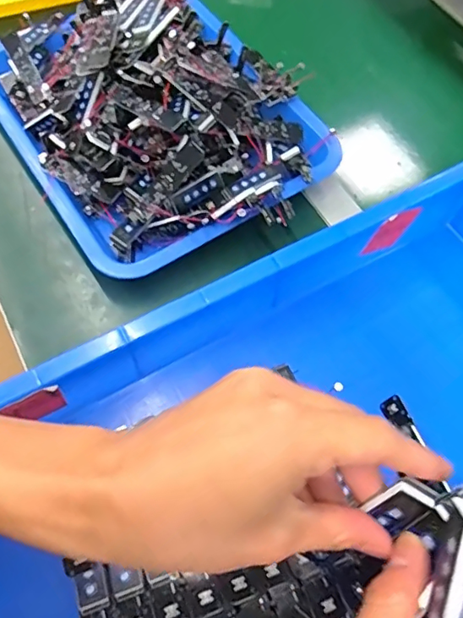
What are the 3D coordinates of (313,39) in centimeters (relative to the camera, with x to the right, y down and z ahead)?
(14.6, -47.8, 89.4)

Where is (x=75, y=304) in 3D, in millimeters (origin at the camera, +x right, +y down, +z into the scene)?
(-133, -4, 436)

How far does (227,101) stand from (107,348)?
261 millimetres

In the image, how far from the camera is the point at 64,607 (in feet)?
1.106

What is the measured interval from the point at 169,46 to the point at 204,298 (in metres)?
0.236

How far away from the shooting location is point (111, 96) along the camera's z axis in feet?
1.403

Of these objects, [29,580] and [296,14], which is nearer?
[29,580]

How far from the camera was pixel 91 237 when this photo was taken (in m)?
0.442

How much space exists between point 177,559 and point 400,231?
1.117 ft

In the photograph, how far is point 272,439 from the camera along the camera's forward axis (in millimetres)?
175

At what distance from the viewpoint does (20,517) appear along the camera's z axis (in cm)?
19.0

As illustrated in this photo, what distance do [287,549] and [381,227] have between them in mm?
286

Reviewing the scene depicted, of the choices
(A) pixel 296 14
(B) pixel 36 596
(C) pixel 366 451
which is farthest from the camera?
(A) pixel 296 14

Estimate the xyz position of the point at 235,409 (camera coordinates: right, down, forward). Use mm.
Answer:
(1, 36, 186)

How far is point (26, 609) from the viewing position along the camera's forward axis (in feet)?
1.095

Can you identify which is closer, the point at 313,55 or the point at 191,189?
the point at 191,189

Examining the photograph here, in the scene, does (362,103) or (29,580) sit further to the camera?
(362,103)

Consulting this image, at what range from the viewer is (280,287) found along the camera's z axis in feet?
1.322

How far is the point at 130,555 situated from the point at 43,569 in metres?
0.198

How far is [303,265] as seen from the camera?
39.4 cm

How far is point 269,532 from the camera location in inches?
7.39

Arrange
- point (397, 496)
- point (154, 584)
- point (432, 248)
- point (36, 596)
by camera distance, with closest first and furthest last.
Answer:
point (397, 496), point (154, 584), point (36, 596), point (432, 248)

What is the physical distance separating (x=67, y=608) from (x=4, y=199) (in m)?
0.347
